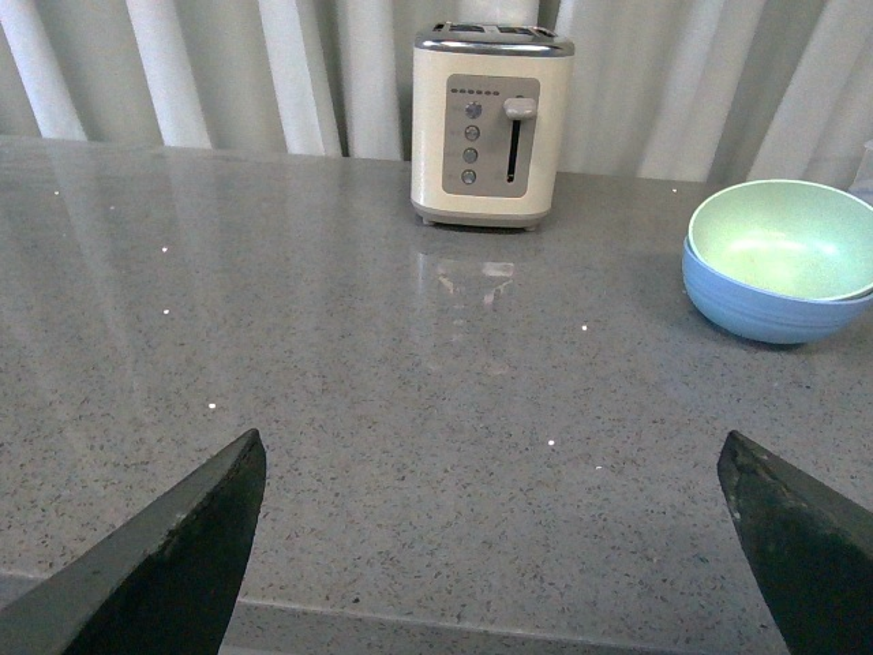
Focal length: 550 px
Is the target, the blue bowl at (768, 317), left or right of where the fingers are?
right
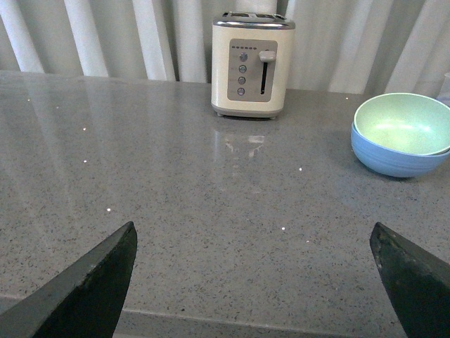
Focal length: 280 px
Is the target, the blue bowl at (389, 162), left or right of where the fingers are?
right
